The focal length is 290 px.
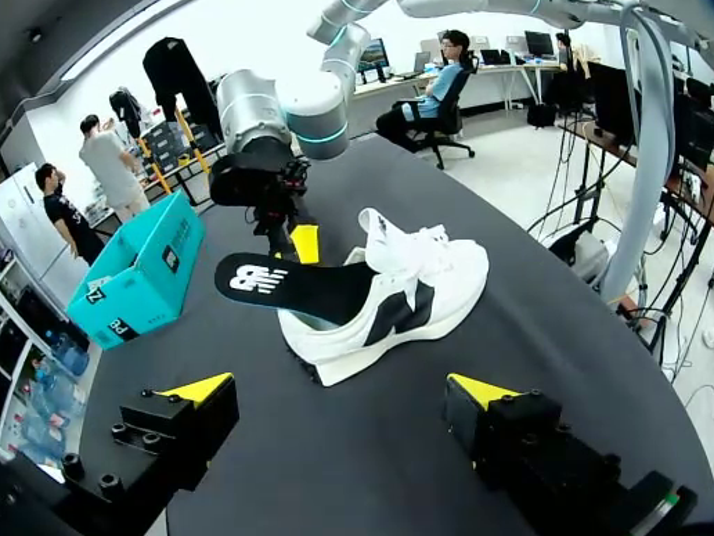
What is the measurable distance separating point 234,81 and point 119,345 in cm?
63.6

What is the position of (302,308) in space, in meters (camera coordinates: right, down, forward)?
(-0.053, 0.039, 0.279)

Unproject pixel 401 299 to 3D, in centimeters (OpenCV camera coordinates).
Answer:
(5.2, 3.6, 33.1)

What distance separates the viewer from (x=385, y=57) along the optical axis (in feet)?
8.60

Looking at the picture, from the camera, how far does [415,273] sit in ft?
1.10

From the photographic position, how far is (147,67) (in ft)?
4.31

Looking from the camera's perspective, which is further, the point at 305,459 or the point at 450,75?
the point at 450,75

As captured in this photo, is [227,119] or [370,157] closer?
[227,119]

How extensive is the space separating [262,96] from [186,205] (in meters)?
0.53

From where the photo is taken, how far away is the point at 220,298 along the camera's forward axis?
542 mm

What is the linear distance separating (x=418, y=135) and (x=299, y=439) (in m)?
2.74

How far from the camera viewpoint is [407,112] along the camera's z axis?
2.16 metres

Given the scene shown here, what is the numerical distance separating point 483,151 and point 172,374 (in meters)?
2.88

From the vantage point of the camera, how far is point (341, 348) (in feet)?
1.04

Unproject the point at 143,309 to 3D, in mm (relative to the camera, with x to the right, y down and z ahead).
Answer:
(-445, 87, 488)

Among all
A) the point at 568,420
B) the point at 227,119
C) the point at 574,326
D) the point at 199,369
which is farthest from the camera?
the point at 199,369

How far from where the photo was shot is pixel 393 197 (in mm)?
655

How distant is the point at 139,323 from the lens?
50.2 centimetres

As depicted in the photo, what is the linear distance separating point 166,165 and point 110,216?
3.247ft

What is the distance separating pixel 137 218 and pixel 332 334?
820 mm

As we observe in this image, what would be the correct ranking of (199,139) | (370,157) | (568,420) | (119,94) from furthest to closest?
1. (199,139)
2. (119,94)
3. (370,157)
4. (568,420)

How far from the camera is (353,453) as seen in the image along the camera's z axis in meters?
0.27

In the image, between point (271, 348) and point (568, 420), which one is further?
point (271, 348)
